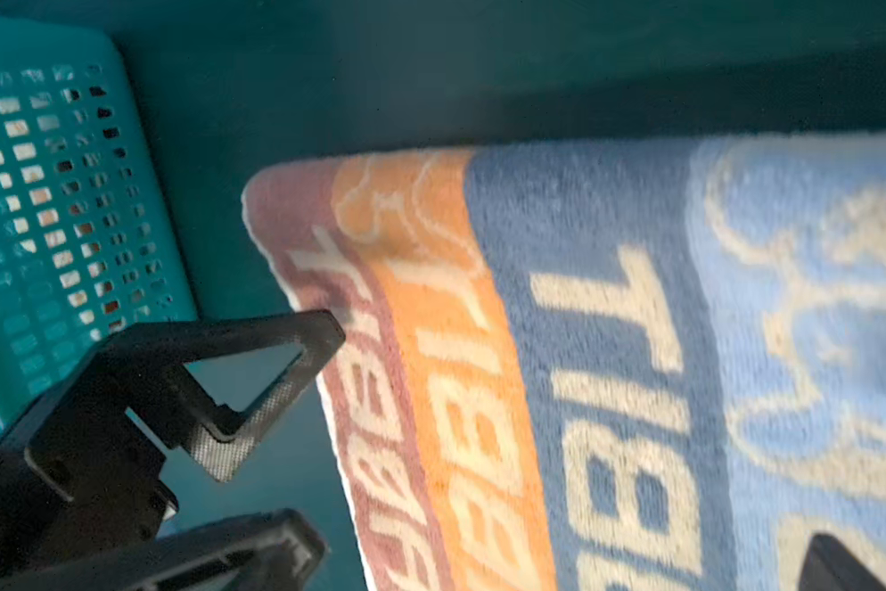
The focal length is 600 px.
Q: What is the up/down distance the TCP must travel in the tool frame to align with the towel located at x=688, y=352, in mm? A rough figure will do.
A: 9 millimetres up
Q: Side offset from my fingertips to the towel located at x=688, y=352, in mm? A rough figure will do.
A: 36 millimetres to the right
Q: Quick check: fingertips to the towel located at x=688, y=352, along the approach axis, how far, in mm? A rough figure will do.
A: 44 millimetres
